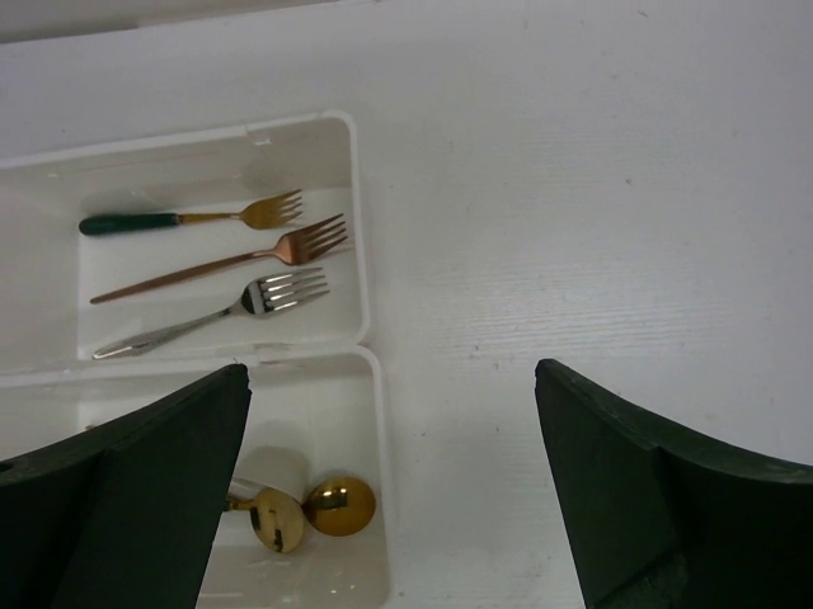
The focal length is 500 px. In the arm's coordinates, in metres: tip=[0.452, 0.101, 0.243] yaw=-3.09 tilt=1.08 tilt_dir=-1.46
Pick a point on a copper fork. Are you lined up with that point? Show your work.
Copper fork: at (300, 246)
Spot straight below the gripper: (438, 396)
Error right in the picture ≈ -0.099 m
Error up in the picture ≈ 0.111 m
Picture right, in the arm's axes = (cos(yaw), sin(yaw)) = (cos(-3.09), sin(-3.09)) = (-0.999, -0.052)
Picture up, in the arm's axes = (-sin(yaw), cos(yaw)) = (0.052, -0.999)
Move = error right * picture right + error up * picture up = -0.099 * (-0.999, -0.052) + 0.111 * (0.052, -0.999) = (0.105, -0.106) m
Goal = tip + move = (0.452, 0.101) + (0.105, -0.106) = (0.557, -0.005) m
Distance to move = sqrt(0.105^2 + (-0.106)^2) = 0.149 m
Lined up (within 0.02 m)? 0.149 >= 0.02, so no
